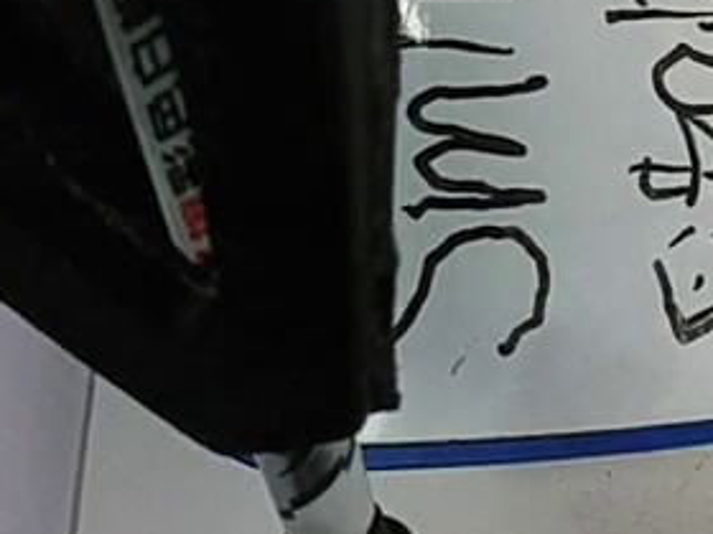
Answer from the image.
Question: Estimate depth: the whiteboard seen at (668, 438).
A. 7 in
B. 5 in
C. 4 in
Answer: A

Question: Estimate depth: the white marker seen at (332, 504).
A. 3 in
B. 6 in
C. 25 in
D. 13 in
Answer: A

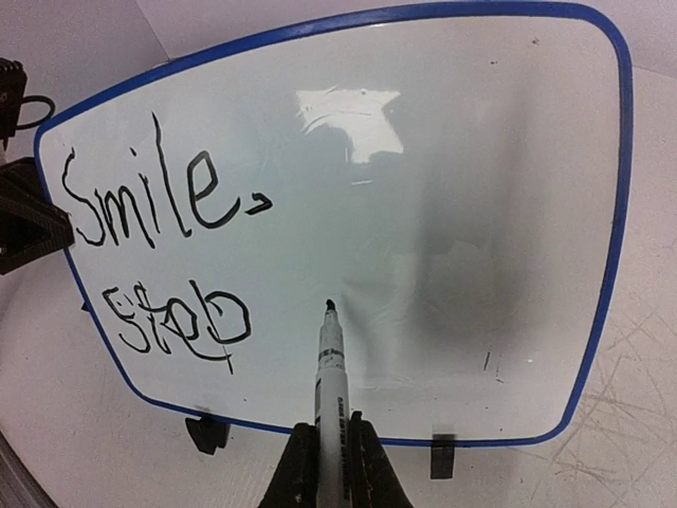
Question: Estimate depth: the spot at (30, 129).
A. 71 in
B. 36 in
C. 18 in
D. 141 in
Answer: C

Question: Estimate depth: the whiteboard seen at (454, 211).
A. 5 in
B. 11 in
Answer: A

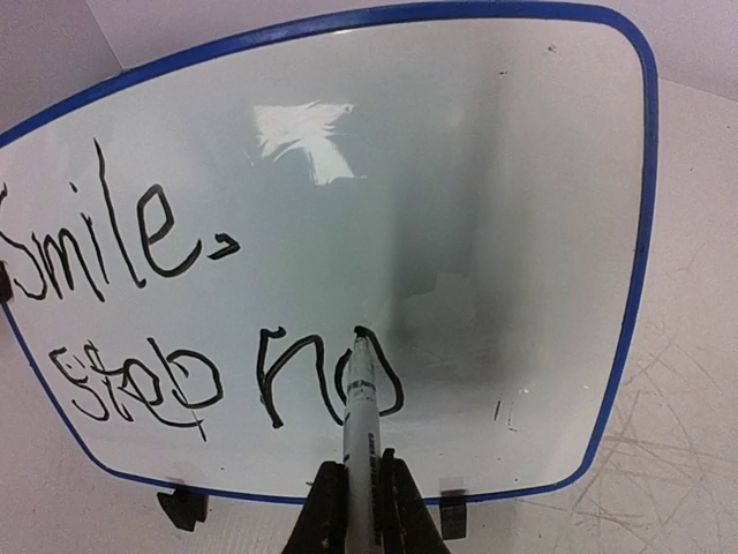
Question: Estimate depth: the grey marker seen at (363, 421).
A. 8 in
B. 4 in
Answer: B

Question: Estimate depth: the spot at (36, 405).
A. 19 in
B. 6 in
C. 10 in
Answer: C

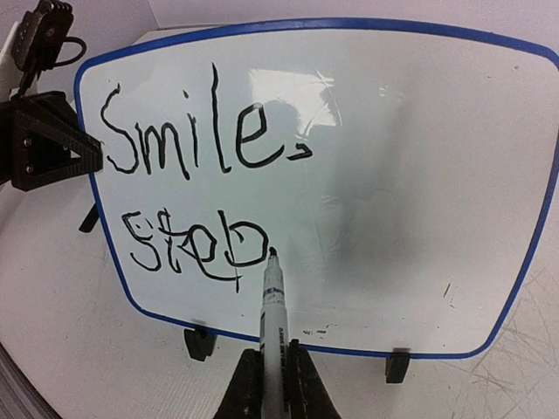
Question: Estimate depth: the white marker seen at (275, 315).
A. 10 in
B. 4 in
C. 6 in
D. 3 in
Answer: B

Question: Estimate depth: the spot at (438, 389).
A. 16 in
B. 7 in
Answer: B

